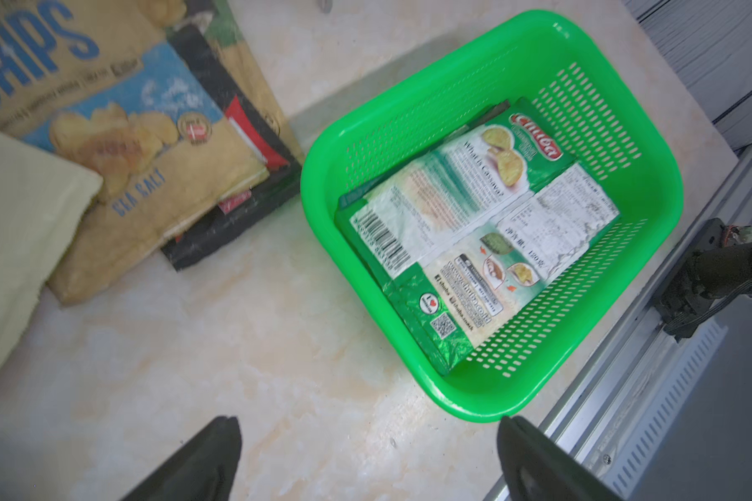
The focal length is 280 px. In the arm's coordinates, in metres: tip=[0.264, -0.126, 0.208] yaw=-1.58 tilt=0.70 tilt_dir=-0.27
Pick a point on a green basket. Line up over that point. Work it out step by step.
Green basket: pixel (539, 59)
Where the gripper would land: (319, 359)
Error right in the picture: about 0.238 m
Error up in the picture: about 0.310 m
Picture right, in the arm's axes = (cos(yaw), sin(yaw)) = (cos(-1.58), sin(-1.58)) = (-0.009, -1.000)
Picture up, in the arm's axes = (-sin(yaw), cos(yaw)) = (1.000, -0.009)
Move = error right * picture right + error up * picture up = 0.238 * (-0.009, -1.000) + 0.310 * (1.000, -0.009) = (0.308, -0.241) m
New position = tip + move = (0.264, -0.126) + (0.308, -0.241) = (0.572, -0.367) m
Length of the move = sqrt(0.308^2 + (-0.241)^2) = 0.391 m
Already lined up (within 0.02 m)? 0.391 >= 0.02, so no
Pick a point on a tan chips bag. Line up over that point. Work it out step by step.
Tan chips bag: pixel (68, 74)
Where the gripper would land: (319, 359)
Error right in the picture: about -0.220 m
Error up in the picture: about 0.231 m
Picture right, in the arm's axes = (cos(yaw), sin(yaw)) = (cos(-1.58), sin(-1.58)) = (-0.009, -1.000)
Picture up, in the arm's axes = (-sin(yaw), cos(yaw)) = (1.000, -0.009)
Move = error right * picture right + error up * picture up = -0.220 * (-0.009, -1.000) + 0.231 * (1.000, -0.009) = (0.233, 0.218) m
New position = tip + move = (0.264, -0.126) + (0.233, 0.218) = (0.497, 0.092) m
Length of the move = sqrt(0.233^2 + 0.218^2) = 0.319 m
Already lined up (within 0.02 m)? 0.319 >= 0.02, so no
